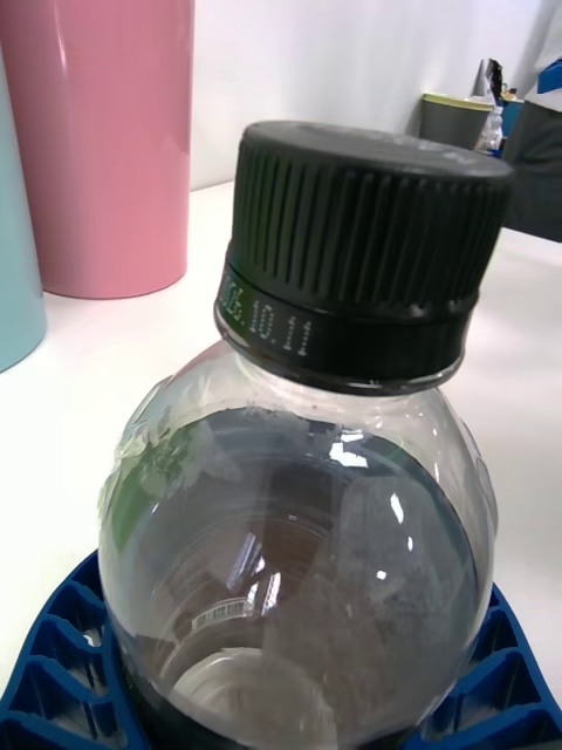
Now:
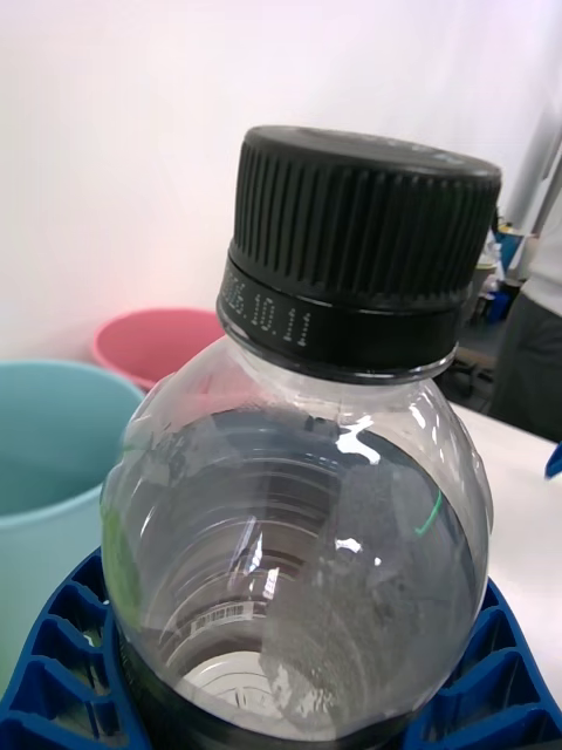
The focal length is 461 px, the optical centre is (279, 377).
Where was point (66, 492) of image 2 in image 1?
out of view
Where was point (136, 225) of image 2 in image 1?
out of view
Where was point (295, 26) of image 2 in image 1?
out of view
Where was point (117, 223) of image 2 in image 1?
out of view
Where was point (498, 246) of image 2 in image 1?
[499, 109]
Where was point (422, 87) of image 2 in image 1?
out of view
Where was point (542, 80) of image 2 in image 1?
out of view
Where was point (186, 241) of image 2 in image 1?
out of view
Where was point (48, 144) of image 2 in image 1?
out of view
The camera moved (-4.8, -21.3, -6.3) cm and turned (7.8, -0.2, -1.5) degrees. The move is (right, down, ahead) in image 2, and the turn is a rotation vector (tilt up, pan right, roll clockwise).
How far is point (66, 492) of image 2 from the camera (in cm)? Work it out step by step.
Match in image 1: out of view, so can't triangulate
Depth ~ 38.3 cm
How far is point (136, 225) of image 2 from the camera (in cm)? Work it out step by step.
Match in image 1: out of view, so can't triangulate
Depth ~ 45.6 cm
